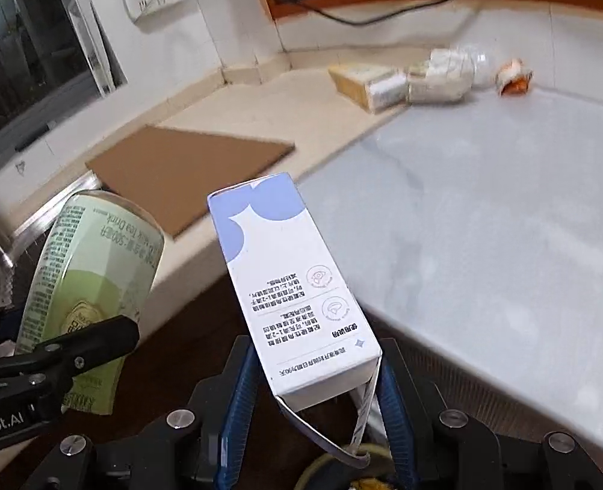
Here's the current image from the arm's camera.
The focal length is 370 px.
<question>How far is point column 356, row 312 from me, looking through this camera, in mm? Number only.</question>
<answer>108</answer>
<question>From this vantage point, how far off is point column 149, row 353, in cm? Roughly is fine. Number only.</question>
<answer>38</answer>
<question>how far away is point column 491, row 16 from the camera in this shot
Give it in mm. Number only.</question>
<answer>434</answer>
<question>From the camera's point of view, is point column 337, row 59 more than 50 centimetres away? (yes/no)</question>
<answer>Yes</answer>
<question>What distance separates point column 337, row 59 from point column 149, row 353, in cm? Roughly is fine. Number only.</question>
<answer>67</answer>
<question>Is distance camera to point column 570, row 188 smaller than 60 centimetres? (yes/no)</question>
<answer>Yes</answer>
